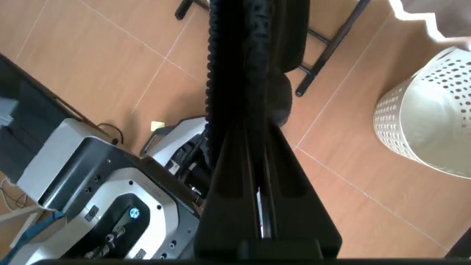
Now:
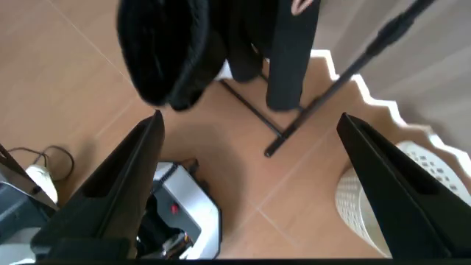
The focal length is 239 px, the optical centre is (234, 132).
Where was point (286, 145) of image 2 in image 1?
[316, 81]
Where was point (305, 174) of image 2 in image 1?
[340, 107]
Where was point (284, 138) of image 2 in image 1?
[314, 74]
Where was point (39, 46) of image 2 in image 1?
[62, 33]
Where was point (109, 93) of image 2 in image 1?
[136, 64]
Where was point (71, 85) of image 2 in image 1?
[100, 64]
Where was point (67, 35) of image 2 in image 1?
[83, 17]
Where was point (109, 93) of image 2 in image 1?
[136, 65]
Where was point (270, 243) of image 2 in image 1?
[313, 176]
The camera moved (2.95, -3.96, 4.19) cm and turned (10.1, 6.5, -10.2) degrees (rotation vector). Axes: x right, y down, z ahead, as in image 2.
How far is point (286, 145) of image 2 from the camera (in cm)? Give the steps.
Same point in image 1: (316, 81)
Lens distortion: small
Without the rotation = (316, 81) rotated by (-10.1, -6.5, 10.2) degrees = (289, 137)
Shift in y = 137 - 145 = -8 px, too small to triangulate
Depth ≈ 115.5 cm
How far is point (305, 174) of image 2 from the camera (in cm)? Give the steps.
Same point in image 1: (340, 107)
Lens distortion: small
Without the rotation = (340, 107) rotated by (-10.1, -6.5, 10.2) degrees = (308, 165)
Shift in y = 165 - 174 = -9 px, too small to triangulate
Depth ≈ 113.1 cm
